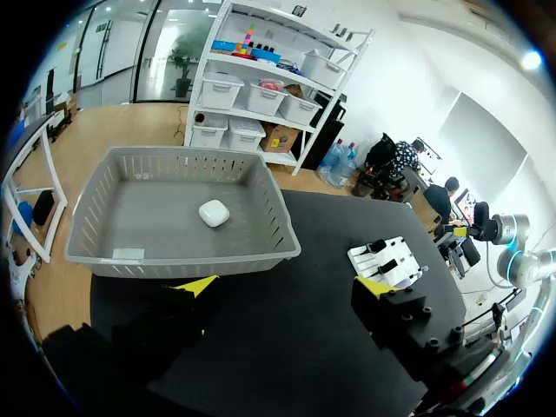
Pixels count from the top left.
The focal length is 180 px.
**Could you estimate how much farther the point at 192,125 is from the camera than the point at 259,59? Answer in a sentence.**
The point at 192,125 is more remote from the camera than the point at 259,59 by 21.8 centimeters.

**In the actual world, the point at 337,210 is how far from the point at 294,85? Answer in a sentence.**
The actual distance between the point at 337,210 and the point at 294,85 is close to 148.4 centimeters.

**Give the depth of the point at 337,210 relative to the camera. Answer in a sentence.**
The distance between the lens and the point at 337,210 is 50.0 centimeters.

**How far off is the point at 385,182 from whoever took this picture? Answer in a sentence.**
The estimated depth of the point at 385,182 from the camera is 223.9 centimeters.

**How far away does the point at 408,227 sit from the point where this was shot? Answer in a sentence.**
By my estimate, the point at 408,227 is 63.9 centimeters from the camera.

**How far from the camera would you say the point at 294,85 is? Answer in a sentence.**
Looking through the camera, the point at 294,85 is about 140.8 centimeters away.

